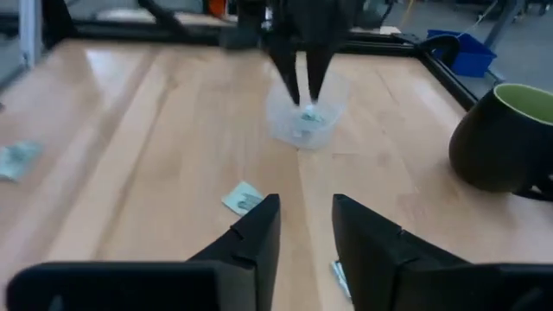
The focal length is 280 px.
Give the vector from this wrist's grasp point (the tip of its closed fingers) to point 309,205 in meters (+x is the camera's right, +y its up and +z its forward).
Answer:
(0.023, -0.033, 0.191)

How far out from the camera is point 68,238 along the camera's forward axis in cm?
25.1

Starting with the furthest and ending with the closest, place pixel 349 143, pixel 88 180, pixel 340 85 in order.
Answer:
pixel 340 85 > pixel 349 143 > pixel 88 180

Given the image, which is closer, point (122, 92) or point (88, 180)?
point (88, 180)

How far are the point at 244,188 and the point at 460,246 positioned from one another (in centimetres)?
22.9

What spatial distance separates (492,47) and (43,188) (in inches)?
127.07

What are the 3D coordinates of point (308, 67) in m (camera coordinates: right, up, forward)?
(0.038, 0.110, 0.344)

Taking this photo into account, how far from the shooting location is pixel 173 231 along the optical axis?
0.264 metres

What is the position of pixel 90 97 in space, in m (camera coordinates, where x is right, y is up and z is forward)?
(-0.277, 0.089, 0.408)

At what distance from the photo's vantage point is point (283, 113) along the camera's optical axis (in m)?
0.408

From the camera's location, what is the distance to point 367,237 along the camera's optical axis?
72 mm

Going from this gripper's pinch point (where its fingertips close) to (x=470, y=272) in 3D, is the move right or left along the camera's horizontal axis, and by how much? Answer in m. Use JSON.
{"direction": "right", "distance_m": 0.017}

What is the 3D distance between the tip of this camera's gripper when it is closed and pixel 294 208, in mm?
190

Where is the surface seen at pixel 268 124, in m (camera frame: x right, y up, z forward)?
(-0.014, 0.045, 0.393)

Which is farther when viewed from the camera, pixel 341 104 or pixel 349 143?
pixel 341 104

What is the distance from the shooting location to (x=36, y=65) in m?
0.458

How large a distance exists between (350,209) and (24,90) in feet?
1.707

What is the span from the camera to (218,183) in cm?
31.1

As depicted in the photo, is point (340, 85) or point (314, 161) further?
point (340, 85)

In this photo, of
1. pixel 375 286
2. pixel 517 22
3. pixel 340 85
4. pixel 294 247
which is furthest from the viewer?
pixel 517 22

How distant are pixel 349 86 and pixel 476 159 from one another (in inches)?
9.39

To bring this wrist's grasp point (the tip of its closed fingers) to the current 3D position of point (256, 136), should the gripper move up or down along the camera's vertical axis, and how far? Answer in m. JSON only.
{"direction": "up", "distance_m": 0.046}

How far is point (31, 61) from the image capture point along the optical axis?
1.504 ft

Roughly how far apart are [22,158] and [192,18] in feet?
1.535

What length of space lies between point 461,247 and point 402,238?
0.269 meters

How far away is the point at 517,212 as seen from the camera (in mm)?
316

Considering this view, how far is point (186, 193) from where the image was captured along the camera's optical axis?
0.297 metres
